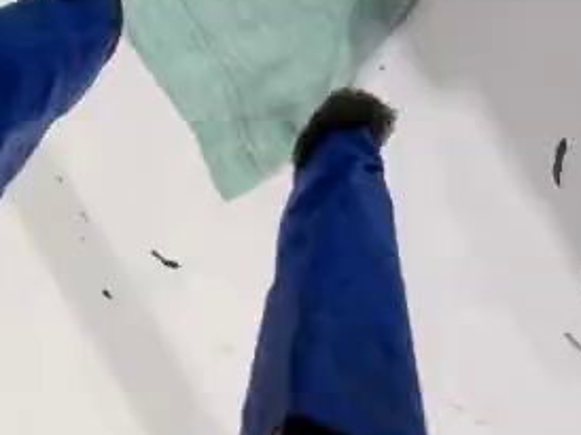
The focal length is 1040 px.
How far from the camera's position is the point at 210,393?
12.88 inches

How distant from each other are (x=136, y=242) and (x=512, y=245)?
12.4cm

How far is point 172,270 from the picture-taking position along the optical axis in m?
0.319

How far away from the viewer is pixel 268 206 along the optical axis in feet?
0.954

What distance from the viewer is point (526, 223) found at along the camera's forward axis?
24.9 centimetres

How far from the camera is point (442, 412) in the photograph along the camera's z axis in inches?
11.03

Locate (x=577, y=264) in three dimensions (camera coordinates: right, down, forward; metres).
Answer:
(0.068, 0.011, 0.245)

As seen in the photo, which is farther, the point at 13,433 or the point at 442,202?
the point at 13,433

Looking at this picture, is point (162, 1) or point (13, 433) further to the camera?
point (13, 433)

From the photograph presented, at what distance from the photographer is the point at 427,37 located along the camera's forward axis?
0.248m

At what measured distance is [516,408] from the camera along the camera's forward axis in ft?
0.877

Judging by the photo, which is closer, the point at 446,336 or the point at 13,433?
the point at 446,336

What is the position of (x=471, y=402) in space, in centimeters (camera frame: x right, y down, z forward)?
(4.8, 4.8, 27.4)

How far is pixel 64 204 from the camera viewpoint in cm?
33.6

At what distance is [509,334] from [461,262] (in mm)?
22

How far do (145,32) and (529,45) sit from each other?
114 mm

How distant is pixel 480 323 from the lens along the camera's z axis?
265mm

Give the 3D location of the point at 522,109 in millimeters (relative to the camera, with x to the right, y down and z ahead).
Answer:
(54, -25, 241)

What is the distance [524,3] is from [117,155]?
13.8 centimetres

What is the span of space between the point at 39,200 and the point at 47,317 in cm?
4.3

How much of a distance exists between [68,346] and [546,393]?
0.170 meters
